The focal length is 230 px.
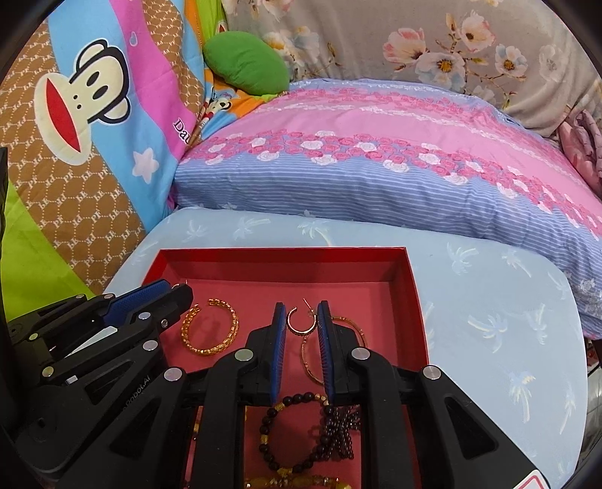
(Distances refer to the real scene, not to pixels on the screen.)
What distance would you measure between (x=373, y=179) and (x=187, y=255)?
240 millimetres

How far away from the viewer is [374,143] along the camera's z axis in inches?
13.90

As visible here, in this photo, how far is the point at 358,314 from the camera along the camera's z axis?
197mm

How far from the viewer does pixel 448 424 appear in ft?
0.138

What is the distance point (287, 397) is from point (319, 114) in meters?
0.545

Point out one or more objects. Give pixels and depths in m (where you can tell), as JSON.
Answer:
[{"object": "box", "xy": [282, 256], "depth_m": 0.201}, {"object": "small earring", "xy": [301, 320], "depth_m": 0.200}, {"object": "light blue palm-print cushion", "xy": [489, 309], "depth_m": 0.174}, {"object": "gold chain bangle", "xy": [211, 327]}, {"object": "dark bead bracelet", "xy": [294, 433]}]

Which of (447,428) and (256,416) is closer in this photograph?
(447,428)

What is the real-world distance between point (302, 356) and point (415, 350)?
0.088 m

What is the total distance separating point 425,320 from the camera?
0.183 meters

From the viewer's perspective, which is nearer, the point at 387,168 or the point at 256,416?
the point at 256,416

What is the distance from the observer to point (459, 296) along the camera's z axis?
0.191m

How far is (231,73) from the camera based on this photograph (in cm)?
54.7

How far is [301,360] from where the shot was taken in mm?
176

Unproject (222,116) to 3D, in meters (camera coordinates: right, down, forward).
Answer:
(-0.205, -0.355, 0.505)

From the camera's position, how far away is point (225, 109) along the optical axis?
20.16 inches

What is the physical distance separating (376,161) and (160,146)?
369 mm

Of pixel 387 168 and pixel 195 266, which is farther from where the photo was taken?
pixel 387 168

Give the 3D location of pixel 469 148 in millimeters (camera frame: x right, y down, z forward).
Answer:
(336, -210, 343)
